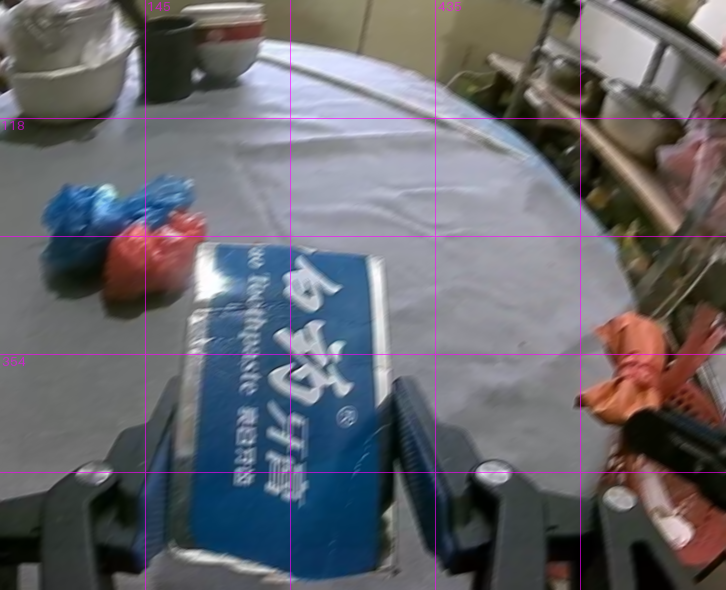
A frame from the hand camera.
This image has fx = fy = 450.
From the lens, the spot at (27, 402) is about 23 cm away.
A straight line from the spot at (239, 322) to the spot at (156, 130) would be 46 cm long.
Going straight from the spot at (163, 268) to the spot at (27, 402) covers 13 cm.
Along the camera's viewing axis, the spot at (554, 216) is 51 cm out.
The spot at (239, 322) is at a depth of 10 cm.
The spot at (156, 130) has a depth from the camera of 46 cm.
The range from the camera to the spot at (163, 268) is 29 cm.
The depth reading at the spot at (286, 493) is 9 cm.
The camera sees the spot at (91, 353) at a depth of 27 cm.
